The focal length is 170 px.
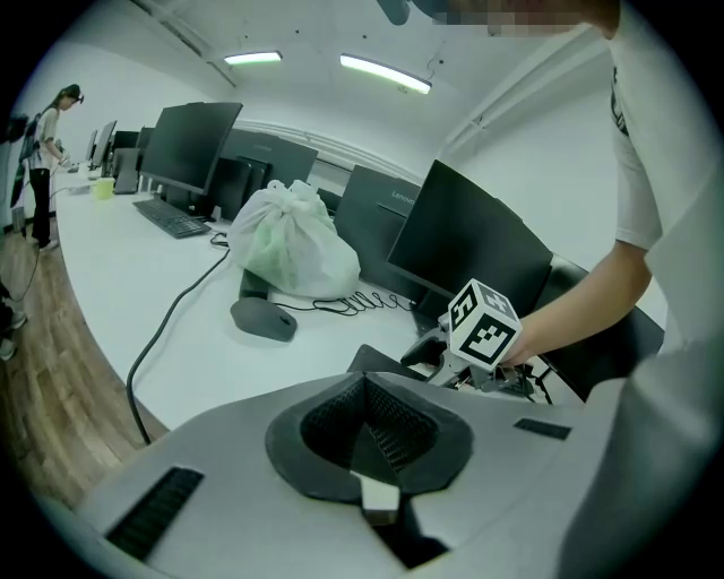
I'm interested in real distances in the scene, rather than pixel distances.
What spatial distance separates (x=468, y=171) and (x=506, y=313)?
2942 mm

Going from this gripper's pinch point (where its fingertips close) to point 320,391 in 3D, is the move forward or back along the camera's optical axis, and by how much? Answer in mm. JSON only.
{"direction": "back", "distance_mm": 29}

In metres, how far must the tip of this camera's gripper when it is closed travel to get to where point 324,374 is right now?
0.150

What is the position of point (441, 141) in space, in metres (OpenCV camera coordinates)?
(1.358, -2.559, 2.269)

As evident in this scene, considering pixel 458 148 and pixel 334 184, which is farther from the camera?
pixel 334 184

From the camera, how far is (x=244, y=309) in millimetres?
230

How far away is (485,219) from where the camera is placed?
40.0 centimetres

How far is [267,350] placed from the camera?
0.718 ft

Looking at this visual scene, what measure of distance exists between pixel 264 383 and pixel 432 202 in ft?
1.654

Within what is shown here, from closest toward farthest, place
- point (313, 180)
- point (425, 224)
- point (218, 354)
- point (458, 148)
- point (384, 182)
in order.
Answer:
1. point (218, 354)
2. point (425, 224)
3. point (384, 182)
4. point (458, 148)
5. point (313, 180)

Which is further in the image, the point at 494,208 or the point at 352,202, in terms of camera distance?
the point at 352,202

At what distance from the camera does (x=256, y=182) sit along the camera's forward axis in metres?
0.543

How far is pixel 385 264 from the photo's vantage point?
451 millimetres

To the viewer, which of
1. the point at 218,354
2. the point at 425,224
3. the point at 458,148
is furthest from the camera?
the point at 458,148

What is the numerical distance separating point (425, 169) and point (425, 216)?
294.1 centimetres

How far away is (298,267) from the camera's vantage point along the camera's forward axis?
0.333 meters

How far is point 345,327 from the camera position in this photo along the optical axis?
0.350 m

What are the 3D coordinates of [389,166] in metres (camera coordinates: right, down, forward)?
(0.452, -2.113, 2.569)

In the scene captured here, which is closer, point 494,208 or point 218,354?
point 218,354

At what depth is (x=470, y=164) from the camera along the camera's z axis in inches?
80.03

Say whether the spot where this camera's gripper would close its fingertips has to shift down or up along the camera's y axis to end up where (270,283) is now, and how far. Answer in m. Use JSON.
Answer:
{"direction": "up", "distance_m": 0.065}

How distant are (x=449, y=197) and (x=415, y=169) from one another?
112.44 inches

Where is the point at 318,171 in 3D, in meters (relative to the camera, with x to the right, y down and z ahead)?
(-0.945, -2.470, 3.110)

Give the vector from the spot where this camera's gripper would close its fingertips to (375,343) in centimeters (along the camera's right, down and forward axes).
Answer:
(1.6, 6.0, 23.5)

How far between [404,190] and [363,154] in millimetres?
2651

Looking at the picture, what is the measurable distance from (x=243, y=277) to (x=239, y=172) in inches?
20.70

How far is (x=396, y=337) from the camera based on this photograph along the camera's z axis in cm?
39.6
